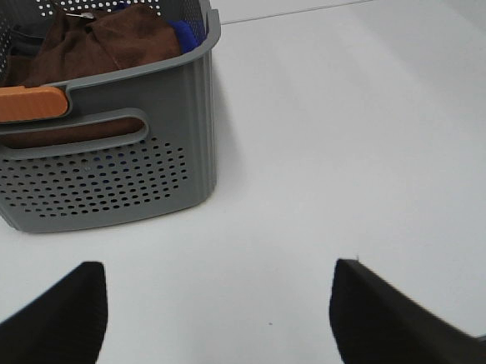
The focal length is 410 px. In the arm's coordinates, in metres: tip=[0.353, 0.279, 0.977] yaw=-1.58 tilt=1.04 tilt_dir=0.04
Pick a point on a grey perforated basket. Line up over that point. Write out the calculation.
Grey perforated basket: at (95, 184)
Spot straight below the gripper: below the image
Offset right in the image ≈ -0.121 m
Offset up in the image ≈ 0.184 m
Image right, in the arm's axes = (cos(yaw), sin(yaw)) = (cos(-1.58), sin(-1.58)) = (-0.009, -1.000)
Image up, in the arm's axes = (-sin(yaw), cos(yaw)) = (1.000, -0.009)
Move = offset right · image right + offset up · image up = -0.121 · (-0.009, -1.000) + 0.184 · (1.000, -0.009) = (0.185, 0.119) m
Target = tip + move = (0.353, 0.279) + (0.185, 0.119) = (0.538, 0.398) m
Length of the move = √(0.185² + 0.119²) = 0.220 m
Lined up to begin with (within 0.02 m)? 0.220 ≥ 0.02, so no
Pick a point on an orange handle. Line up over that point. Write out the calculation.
Orange handle: at (7, 105)
Spot straight below the gripper: below the image
Offset right in the image ≈ -0.149 m
Offset up in the image ≈ 0.169 m
Image right, in the arm's axes = (cos(yaw), sin(yaw)) = (cos(-1.58), sin(-1.58)) = (-0.009, -1.000)
Image up, in the arm's axes = (-sin(yaw), cos(yaw)) = (1.000, -0.009)
Move = offset right · image right + offset up · image up = -0.149 · (-0.009, -1.000) + 0.169 · (1.000, -0.009) = (0.170, 0.147) m
Target = tip + move = (0.353, 0.279) + (0.170, 0.147) = (0.523, 0.426) m
Length of the move = √(0.170² + 0.147²) = 0.225 m
Lined up to begin with (within 0.02 m)? 0.225 ≥ 0.02, so no
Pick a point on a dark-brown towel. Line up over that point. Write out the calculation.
Dark-brown towel: at (95, 42)
Spot straight below the gripper: below the image
Offset right in the image ≈ -0.143 m
Offset up in the image ≈ 0.356 m
Image right, in the arm's axes = (cos(yaw), sin(yaw)) = (cos(-1.58), sin(-1.58)) = (-0.009, -1.000)
Image up, in the arm's axes = (-sin(yaw), cos(yaw)) = (1.000, -0.009)
Move = offset right · image right + offset up · image up = -0.143 · (-0.009, -1.000) + 0.356 · (1.000, -0.009) = (0.357, 0.140) m
Target = tip + move = (0.353, 0.279) + (0.357, 0.140) = (0.710, 0.419) m
Length of the move = √(0.357² + 0.140²) = 0.383 m
Lined up to begin with (within 0.02 m)? 0.383 ≥ 0.02, so no
